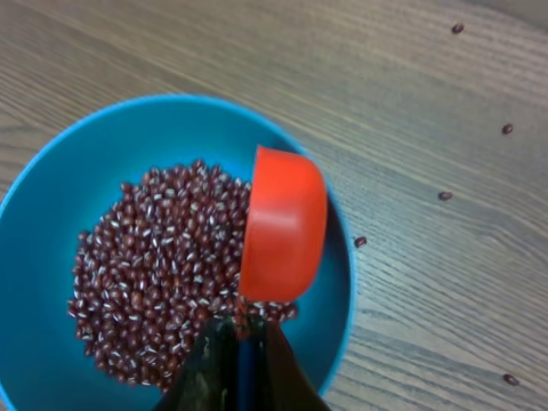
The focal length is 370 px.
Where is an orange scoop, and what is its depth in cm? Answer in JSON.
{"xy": [288, 200], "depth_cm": 12.9}
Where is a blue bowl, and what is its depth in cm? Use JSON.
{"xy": [161, 130], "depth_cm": 19.7}
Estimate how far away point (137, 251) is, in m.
0.213
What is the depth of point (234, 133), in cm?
19.2
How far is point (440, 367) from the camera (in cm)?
24.2
